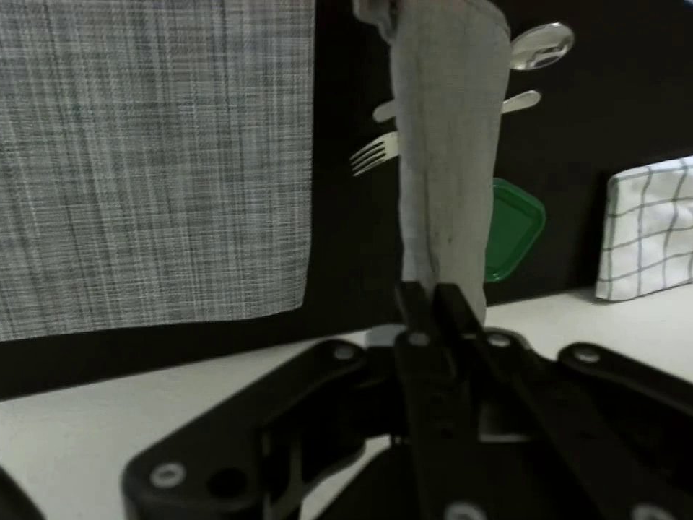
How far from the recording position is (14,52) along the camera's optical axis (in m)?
0.340

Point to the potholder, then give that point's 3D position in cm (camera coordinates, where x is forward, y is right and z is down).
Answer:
[450,144], at (15.1, 2.9, -3.3)

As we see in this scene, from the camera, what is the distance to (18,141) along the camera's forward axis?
36.5 cm

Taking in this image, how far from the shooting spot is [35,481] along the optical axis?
1.345 ft

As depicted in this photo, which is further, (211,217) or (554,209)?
(554,209)

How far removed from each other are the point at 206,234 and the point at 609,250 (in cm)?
41.3

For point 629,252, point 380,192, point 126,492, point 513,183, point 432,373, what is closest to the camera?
point 126,492

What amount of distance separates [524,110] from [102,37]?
34.2cm

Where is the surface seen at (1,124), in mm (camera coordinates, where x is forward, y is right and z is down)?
(357, -238, -93)

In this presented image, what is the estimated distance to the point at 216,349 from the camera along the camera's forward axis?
0.500 meters

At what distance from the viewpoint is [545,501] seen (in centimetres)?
8.3

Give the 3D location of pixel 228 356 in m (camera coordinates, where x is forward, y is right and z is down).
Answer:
(0.511, -0.115, 0.094)

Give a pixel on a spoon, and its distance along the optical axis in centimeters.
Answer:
(542, 46), 43.0 centimeters

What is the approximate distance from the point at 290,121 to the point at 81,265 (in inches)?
8.02

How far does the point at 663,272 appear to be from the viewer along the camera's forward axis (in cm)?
60.4

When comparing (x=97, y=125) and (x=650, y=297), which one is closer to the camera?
(x=97, y=125)

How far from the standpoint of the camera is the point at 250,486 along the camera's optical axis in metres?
0.085

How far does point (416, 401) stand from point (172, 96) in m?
0.350

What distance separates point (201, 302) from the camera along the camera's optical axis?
1.532 ft
